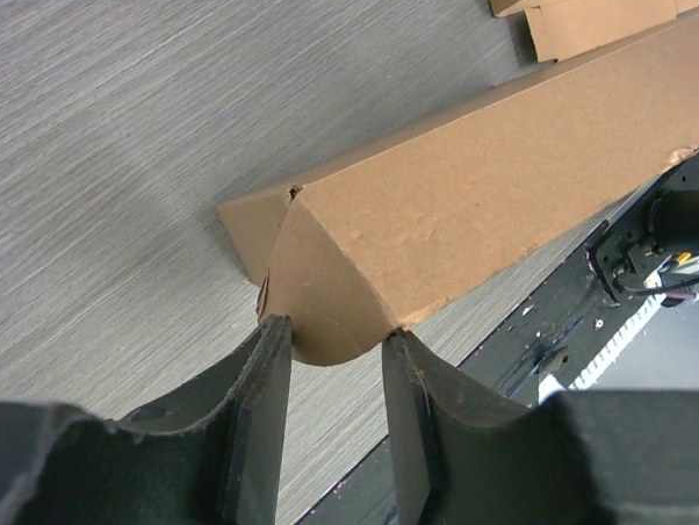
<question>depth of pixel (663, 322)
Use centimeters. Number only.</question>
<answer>49.8</answer>
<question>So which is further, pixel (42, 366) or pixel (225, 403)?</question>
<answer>pixel (42, 366)</answer>
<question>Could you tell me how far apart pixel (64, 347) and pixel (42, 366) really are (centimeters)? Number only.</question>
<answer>1.6</answer>
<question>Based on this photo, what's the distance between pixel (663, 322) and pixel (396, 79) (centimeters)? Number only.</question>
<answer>39.8</answer>
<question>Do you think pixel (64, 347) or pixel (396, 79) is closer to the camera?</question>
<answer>pixel (64, 347)</answer>
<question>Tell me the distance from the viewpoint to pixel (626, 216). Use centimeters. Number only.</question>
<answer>45.6</answer>
